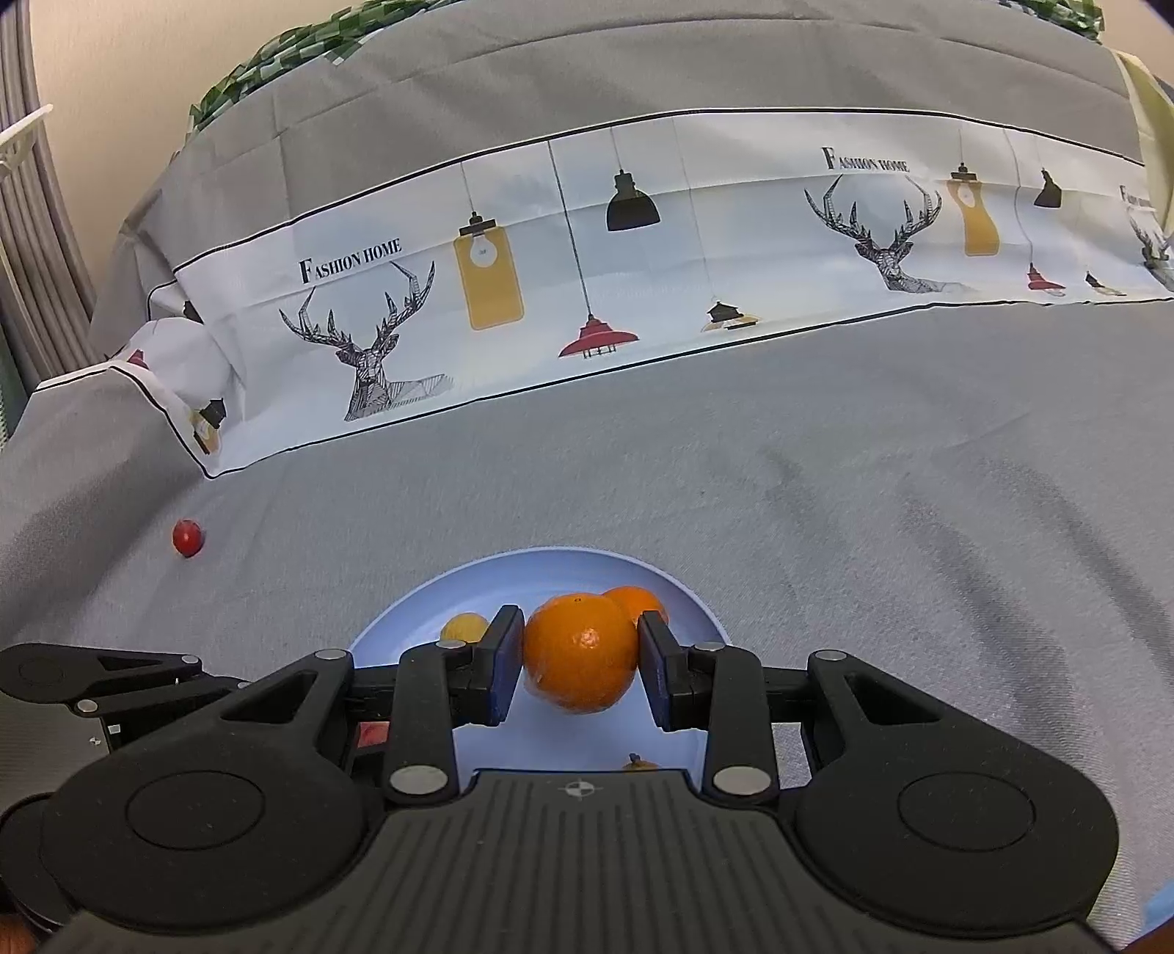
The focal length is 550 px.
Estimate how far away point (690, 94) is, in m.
0.478
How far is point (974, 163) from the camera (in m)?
0.474
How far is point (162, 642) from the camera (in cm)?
32.1
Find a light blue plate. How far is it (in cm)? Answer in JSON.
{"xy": [540, 737], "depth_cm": 23.1}
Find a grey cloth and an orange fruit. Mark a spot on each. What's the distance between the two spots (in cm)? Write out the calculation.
Grey cloth: pixel (939, 494), depth ≈ 28.5 cm
Orange fruit: pixel (580, 650), depth ≈ 13.1 cm
Gap in the image plane ≈ 22.1 cm
Depth gap = 28.5 - 13.1 = 15.4 cm
Total distance = √(gap in the image plane² + depth gap²) = √(22.1² + 15.4²) = 26.9 cm
